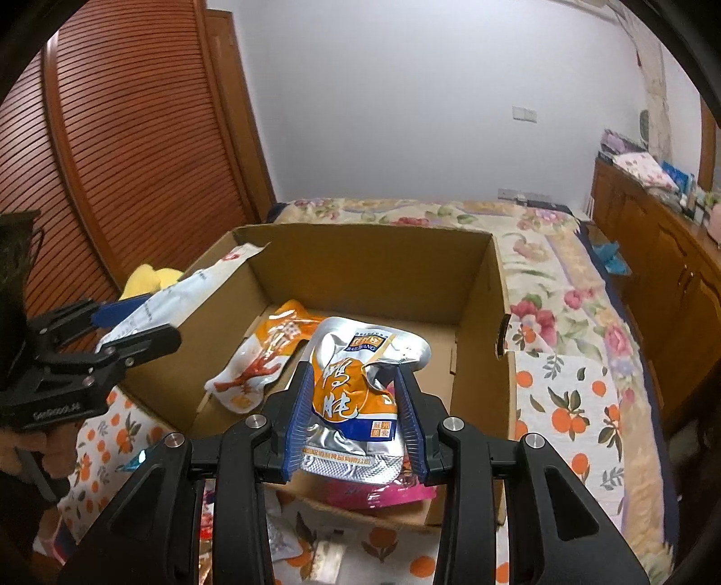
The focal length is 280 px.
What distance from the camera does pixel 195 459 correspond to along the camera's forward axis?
0.194ft

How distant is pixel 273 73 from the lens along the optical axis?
4.768 ft

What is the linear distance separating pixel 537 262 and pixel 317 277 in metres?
0.828

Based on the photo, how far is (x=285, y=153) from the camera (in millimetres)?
1916

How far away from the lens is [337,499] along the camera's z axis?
15.8 cm

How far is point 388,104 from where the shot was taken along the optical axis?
1.491 metres

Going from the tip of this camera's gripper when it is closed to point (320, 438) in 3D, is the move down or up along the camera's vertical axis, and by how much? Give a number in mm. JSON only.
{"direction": "down", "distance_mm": 18}

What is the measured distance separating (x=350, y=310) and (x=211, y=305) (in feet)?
0.561

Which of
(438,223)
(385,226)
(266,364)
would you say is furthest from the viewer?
(438,223)

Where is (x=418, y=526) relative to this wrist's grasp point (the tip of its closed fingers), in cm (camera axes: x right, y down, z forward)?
(4.9, 13.7, 2.4)

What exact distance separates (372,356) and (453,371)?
179mm

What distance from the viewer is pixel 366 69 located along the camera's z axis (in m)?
1.345

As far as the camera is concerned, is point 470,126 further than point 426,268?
Yes

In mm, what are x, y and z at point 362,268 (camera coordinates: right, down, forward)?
(10, -33, 304)

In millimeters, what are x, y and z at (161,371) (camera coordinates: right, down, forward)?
(-195, 74, 228)

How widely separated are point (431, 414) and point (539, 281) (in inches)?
33.56

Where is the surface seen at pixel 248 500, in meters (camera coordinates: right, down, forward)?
(-0.023, 0.045, 0.047)

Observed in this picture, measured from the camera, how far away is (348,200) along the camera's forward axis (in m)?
1.301

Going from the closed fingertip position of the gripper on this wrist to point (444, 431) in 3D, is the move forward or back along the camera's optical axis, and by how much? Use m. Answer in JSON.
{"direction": "back", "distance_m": 0.056}

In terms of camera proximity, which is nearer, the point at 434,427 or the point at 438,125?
the point at 434,427

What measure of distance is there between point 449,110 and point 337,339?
1.883 m

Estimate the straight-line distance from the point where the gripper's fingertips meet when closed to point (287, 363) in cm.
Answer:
19.2

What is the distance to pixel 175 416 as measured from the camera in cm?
23.5

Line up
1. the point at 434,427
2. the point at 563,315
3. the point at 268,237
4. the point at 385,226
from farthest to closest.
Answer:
the point at 563,315, the point at 268,237, the point at 385,226, the point at 434,427

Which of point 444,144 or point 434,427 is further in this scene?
point 444,144

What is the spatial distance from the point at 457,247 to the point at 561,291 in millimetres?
685

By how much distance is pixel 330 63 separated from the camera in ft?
4.432
